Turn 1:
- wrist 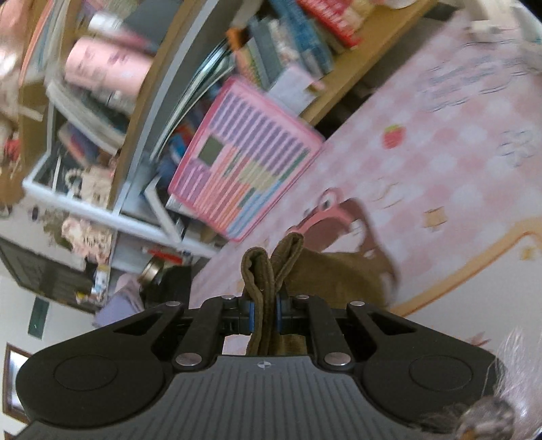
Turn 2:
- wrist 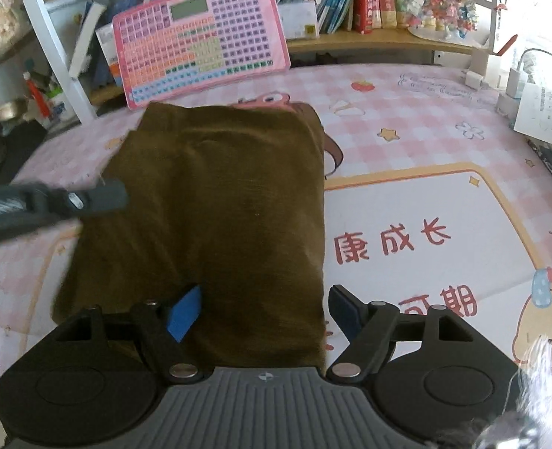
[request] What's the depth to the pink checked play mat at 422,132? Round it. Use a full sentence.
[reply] Looking through the camera, the pink checked play mat at 422,132 is about 28 centimeters away.
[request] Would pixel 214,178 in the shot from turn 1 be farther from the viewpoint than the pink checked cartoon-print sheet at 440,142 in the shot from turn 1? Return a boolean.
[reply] true
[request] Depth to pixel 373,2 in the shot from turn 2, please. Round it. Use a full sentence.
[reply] Measured from the camera, pixel 373,2 in the shot from turn 2 is 41 centimeters away.
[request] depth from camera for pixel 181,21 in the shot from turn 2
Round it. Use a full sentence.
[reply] Pixel 181,21 in the shot from turn 2 sits 38 centimeters from the camera.
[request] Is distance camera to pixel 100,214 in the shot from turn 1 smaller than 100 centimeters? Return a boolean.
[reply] true
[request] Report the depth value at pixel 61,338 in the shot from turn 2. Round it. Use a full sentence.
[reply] Looking through the camera, pixel 61,338 in the shot from turn 2 is about 6 centimeters away.
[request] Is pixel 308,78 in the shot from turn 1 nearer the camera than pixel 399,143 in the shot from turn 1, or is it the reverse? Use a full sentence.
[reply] Of pixel 308,78 in the shot from turn 1 and pixel 399,143 in the shot from turn 1, the camera is closer to pixel 399,143 in the shot from turn 1.
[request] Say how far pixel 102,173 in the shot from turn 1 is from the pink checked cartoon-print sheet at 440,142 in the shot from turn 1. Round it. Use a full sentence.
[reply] The pink checked cartoon-print sheet at 440,142 in the shot from turn 1 lies at a distance from pixel 102,173 in the shot from turn 1 of about 65 centimeters.
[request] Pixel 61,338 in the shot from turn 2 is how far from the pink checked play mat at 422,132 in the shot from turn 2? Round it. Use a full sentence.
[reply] The 3D distance between the pink checked play mat at 422,132 in the shot from turn 2 and pixel 61,338 in the shot from turn 2 comes to 35 centimeters.
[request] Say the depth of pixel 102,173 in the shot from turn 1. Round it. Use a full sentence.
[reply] Looking through the camera, pixel 102,173 in the shot from turn 1 is about 51 centimeters away.
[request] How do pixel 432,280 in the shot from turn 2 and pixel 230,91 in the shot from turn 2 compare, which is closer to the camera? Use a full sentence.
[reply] Pixel 432,280 in the shot from turn 2 and pixel 230,91 in the shot from turn 2 differ in depth, and the closer of them is pixel 432,280 in the shot from turn 2.
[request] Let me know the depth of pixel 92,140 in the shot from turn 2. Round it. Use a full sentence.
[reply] Pixel 92,140 in the shot from turn 2 sits 41 centimeters from the camera.
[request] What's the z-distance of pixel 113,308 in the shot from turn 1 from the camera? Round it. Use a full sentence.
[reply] From the look of it, pixel 113,308 in the shot from turn 1 is 72 centimeters from the camera.
